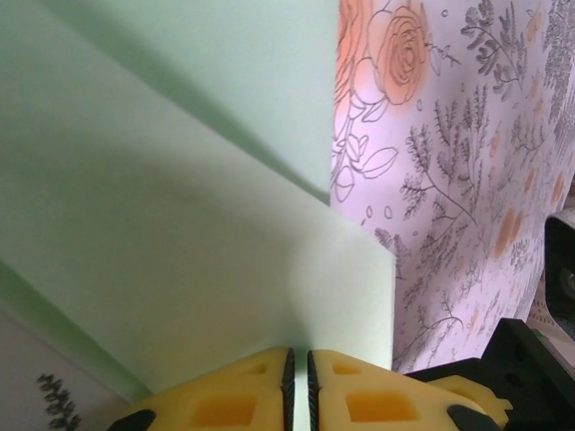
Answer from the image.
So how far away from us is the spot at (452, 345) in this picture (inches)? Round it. About 10 inches from the camera.
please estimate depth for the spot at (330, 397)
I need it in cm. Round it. 7 centimetres.
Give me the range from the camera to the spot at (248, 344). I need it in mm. Roughly 85 millimetres.
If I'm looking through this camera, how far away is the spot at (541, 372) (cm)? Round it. 13 centimetres.
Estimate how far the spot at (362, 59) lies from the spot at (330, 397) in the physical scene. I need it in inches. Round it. 3 inches or so.
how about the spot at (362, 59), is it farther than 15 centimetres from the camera no
